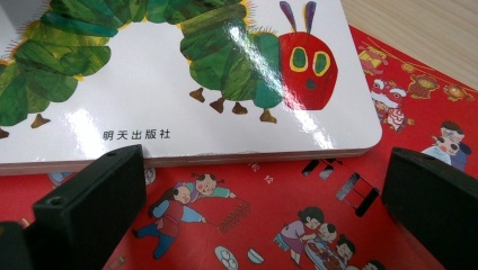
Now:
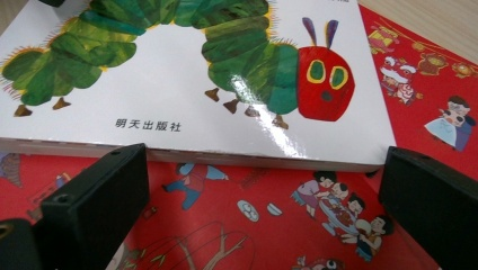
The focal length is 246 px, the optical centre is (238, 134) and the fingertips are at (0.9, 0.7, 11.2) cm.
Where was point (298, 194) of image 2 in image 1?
[281, 237]
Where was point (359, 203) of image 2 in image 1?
[348, 246]
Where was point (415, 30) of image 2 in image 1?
[404, 50]
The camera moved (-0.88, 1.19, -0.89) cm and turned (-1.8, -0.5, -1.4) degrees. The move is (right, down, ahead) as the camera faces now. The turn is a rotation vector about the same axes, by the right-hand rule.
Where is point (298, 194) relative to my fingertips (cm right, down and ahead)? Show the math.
In image 1: (281, 237)
Lens distortion: small
With the camera's turn undone = (281, 237) rotated by (1.8, 0.5, 1.4) degrees = (280, 229)
Shift in y = 229 − 194 = 35 px
Pixels from centre = 229 − 134 = 95 px
Depth = (focal length × move down − pixels from centre × move ahead) ÷ shift = (246 × 1.19 − 95 × (-0.89)) ÷ 35 = (292.74 − (-84.55)) ÷ 35 = 377.29 ÷ 35 = 10.8 cm
Right of the camera = (x − centre x) × depth ÷ focal length = (298 − 238) × 10.8 ÷ 246 = 2.6 cm
Down from the camera = (y − centre y) × depth ÷ focal length = (194 − 134) × 10.8 ÷ 246 = 2.6 cm
Offset = (right, down, depth) − fingertips = (2.6, 2.6, 10.8) − (0.9, 0.7, 11.2) = (1.7, 1.9, -0.4) cm
Would closing now pinch that exact spot? maybe
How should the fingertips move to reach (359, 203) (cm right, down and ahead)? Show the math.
In image 1: (348, 246)
Lens distortion: small
With the camera's turn undone = (348, 246) rotated by (1.8, 0.5, 1.4) degrees = (346, 240)
Shift in y = 240 − 203 = 37 px
Pixels from centre = 240 − 134 = 106 px
Depth = (focal length × move down − pixels from centre × move ahead) ÷ shift = (246 × 1.19 − 106 × (-0.89)) ÷ 37 = (292.74 − (-94.34)) ÷ 37 = 387.08 ÷ 37 = 10.5 cm
Right of the camera = (x − centre x) × depth ÷ focal length = (359 − 238) × 10.5 ÷ 246 = 5.2 cm
Down from the camera = (y − centre y) × depth ÷ focal length = (203 − 134) × 10.5 ÷ 246 = 2.9 cm
Offset = (right, down, depth) − fingertips = (5.2, 2.9, 10.5) − (0.9, 0.7, 11.2) = (4.3, 2.2, -0.7) cm
Would closing now pinch that exact spot? no
